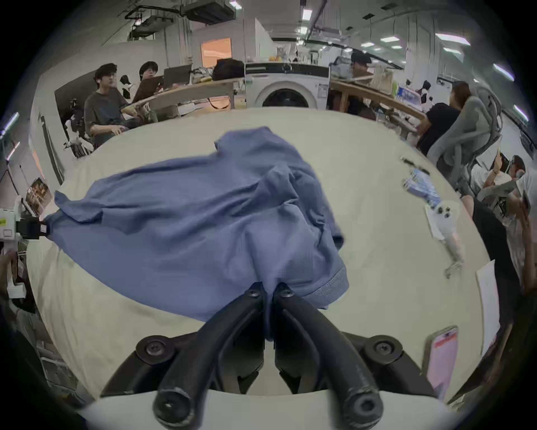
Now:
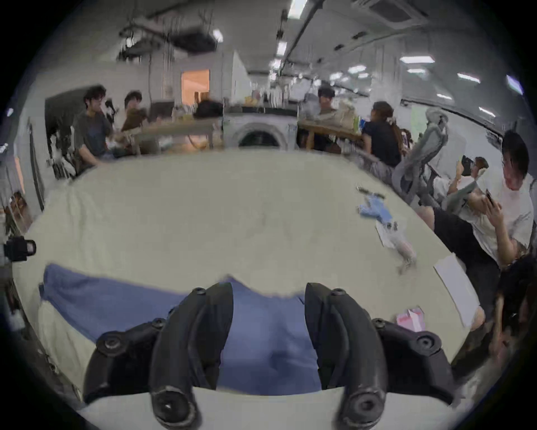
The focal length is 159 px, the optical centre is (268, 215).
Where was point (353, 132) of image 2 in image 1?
[391, 98]
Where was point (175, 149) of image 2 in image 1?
[194, 112]
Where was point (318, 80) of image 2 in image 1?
[349, 48]
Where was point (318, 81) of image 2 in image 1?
[349, 49]
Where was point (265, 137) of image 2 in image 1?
[293, 97]
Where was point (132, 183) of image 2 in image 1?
[141, 149]
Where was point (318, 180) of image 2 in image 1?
[355, 142]
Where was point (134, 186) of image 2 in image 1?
[142, 151]
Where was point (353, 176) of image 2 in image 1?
[395, 145]
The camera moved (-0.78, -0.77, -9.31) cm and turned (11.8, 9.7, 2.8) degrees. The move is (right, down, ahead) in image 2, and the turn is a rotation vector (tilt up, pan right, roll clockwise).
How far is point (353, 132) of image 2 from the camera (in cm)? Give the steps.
Match in image 1: (391, 98)
Lens distortion: too large to triangulate
Depth by eye ≈ 110.8 cm
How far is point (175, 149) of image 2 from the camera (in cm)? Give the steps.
Match in image 1: (194, 112)
Lens distortion: too large to triangulate
Depth by eye ≈ 141.3 cm
